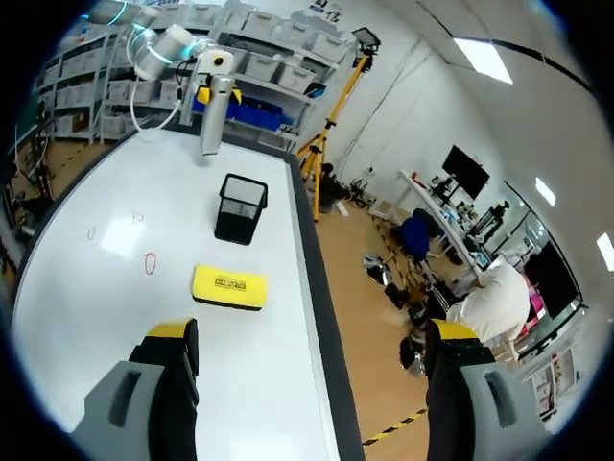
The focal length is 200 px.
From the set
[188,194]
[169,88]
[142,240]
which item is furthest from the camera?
[169,88]

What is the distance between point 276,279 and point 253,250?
0.07 meters

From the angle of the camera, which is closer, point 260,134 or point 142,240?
point 142,240

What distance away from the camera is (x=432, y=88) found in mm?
1955

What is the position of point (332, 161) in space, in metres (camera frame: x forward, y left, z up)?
(2.659, -0.281, 1.011)

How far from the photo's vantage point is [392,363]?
1.18 meters

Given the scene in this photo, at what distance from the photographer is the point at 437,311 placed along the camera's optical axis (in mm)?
1222

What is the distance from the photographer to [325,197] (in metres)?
2.00

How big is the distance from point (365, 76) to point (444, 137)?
68.24 inches

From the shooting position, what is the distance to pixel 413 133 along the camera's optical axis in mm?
2478

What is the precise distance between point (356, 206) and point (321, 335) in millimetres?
2473

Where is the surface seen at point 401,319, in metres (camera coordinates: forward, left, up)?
(1.542, -0.783, -0.736)

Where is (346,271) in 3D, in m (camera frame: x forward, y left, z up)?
(1.675, -0.293, -0.304)

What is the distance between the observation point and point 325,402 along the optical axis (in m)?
0.22

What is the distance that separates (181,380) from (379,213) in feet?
9.36

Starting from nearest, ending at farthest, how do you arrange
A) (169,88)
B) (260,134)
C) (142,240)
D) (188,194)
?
(142,240) < (188,194) < (169,88) < (260,134)

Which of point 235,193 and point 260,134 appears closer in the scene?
point 235,193

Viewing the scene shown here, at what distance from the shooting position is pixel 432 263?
107.15 inches

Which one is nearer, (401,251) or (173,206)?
(173,206)

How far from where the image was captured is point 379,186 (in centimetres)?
309.1

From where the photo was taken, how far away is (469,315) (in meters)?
0.88

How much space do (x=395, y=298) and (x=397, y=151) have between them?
2.15m

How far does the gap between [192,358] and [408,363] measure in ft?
5.42
